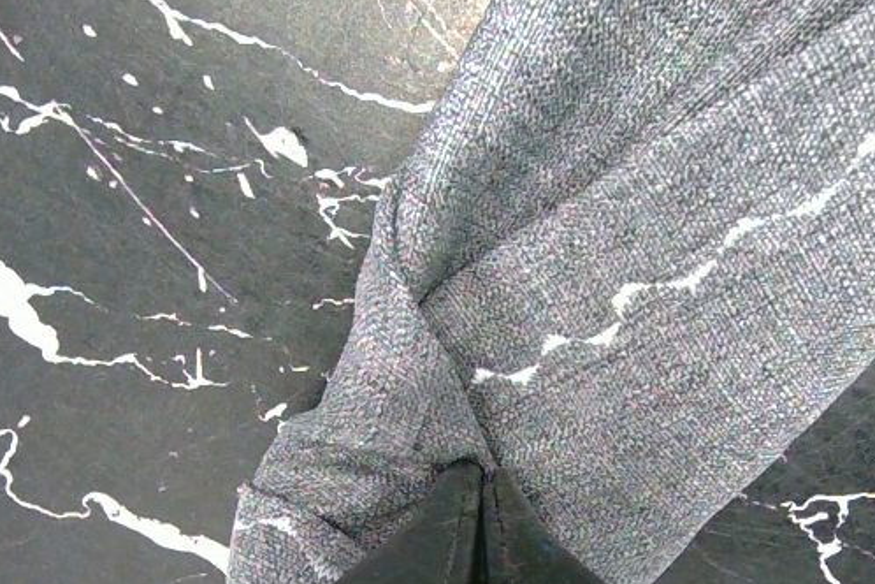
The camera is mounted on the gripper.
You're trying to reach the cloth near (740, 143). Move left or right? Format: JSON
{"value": "right"}
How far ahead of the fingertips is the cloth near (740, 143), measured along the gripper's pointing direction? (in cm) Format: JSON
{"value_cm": 2.7}
